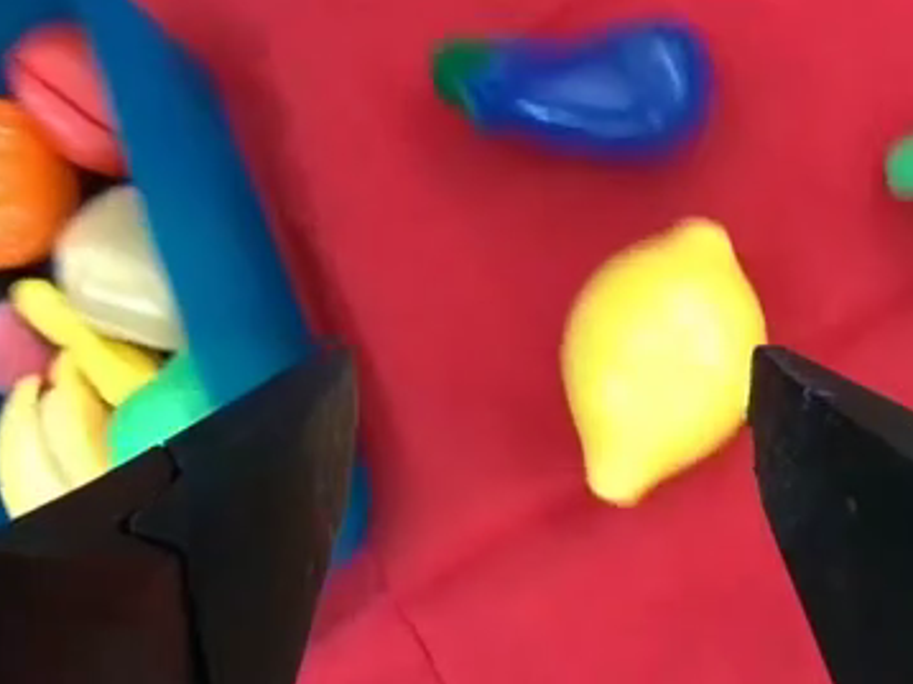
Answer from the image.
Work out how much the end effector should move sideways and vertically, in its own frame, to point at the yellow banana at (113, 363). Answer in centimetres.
11.4 left and 5.5 down
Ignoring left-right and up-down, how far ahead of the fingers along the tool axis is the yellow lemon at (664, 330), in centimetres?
5.2
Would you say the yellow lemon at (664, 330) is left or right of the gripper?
right
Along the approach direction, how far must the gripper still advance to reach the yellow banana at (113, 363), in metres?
0.108
